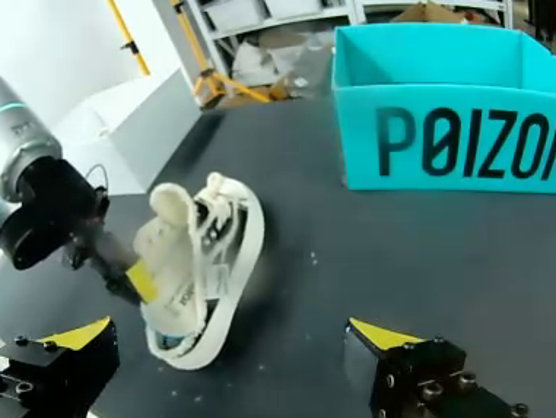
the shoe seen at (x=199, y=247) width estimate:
12.6 cm
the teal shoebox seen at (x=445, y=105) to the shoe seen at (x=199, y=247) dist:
31.0 cm
